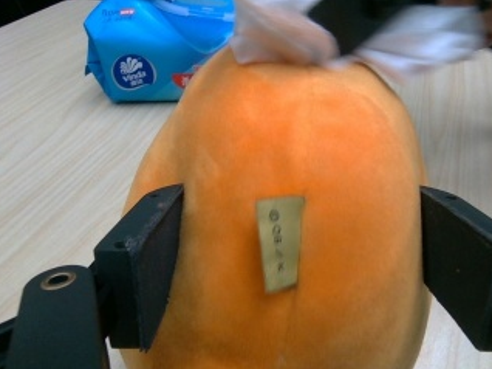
[request] Can you estimate how long the little sticker label located at column 282, row 244 is?
[reply] My estimate is 0.7 inches.
[request] Please report the distance between the lens and the little sticker label located at column 282, row 244.
[reply] I'd estimate 2.7 inches.
